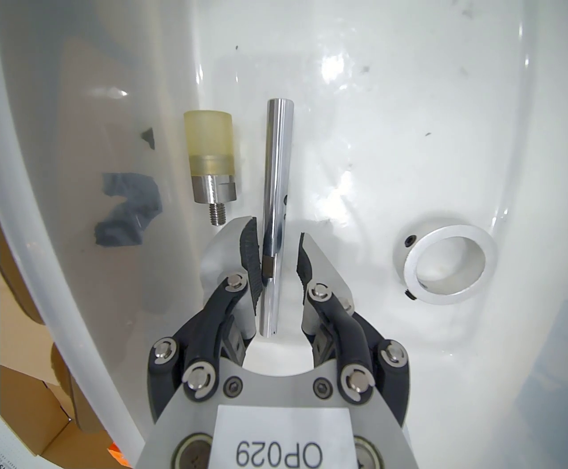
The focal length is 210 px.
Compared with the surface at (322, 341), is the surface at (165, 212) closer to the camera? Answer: Nope.
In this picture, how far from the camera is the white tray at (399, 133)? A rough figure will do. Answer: Around 110 millimetres.
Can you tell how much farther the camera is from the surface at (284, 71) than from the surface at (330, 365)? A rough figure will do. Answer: Around 44 millimetres.
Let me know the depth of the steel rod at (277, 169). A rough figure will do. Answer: Around 118 millimetres.
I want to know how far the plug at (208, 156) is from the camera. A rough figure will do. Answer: Around 107 millimetres.
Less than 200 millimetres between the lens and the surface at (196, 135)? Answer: Yep.
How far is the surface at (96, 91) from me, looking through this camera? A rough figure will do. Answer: Around 66 millimetres.
